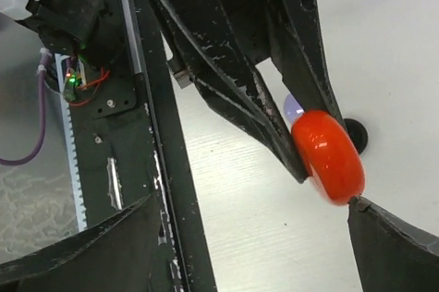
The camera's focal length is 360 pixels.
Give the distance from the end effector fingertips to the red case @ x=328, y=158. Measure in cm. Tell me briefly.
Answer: The gap is 4.0 cm.
